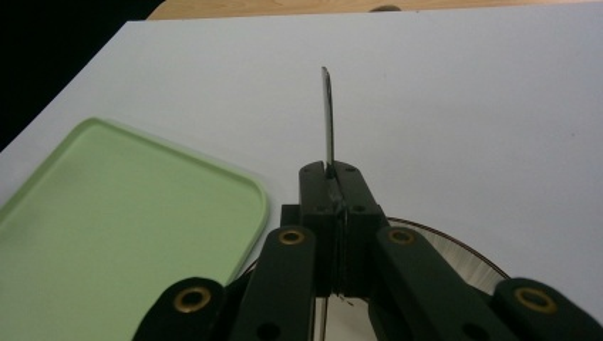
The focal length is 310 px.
**Question:** Locate the tray and estimate the distance from the camera (millimetres). It may not be in the frame, in which case answer "can't see it".
**Answer:** <121, 219>, 315 mm

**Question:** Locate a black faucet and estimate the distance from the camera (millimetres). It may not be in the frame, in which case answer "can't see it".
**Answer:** can't see it

